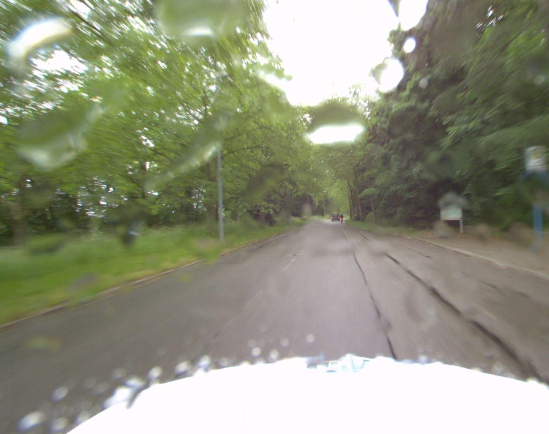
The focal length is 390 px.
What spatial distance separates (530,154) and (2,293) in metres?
14.1

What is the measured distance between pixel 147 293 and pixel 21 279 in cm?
324

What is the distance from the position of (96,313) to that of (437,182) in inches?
781

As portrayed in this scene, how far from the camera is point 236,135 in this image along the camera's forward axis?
1056 inches

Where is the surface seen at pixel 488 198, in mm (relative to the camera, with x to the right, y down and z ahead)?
(10182, -872, 17045)

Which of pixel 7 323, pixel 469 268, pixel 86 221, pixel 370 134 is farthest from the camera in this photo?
pixel 86 221

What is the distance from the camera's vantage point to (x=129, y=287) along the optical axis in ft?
32.9

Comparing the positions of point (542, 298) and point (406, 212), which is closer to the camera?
point (542, 298)

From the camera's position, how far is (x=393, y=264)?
36.8 feet

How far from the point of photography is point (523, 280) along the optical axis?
24.8 ft

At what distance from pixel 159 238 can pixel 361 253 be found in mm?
9072

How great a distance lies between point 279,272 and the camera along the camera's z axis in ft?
34.9

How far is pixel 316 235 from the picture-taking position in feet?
93.3

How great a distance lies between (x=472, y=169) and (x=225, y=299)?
13.3 m

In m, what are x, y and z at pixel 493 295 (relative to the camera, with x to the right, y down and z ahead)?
(3.99, 1.40, 6.53)

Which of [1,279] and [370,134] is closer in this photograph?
[1,279]

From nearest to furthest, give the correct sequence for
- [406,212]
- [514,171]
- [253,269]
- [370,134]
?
[253,269]
[514,171]
[406,212]
[370,134]

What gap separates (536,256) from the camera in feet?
33.0

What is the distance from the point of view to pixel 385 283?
840 centimetres

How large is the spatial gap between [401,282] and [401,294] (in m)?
1.31

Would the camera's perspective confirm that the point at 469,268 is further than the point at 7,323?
Yes

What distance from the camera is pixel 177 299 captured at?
25.6ft

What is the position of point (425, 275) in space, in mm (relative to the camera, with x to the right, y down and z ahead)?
(3807, 1441, 9267)
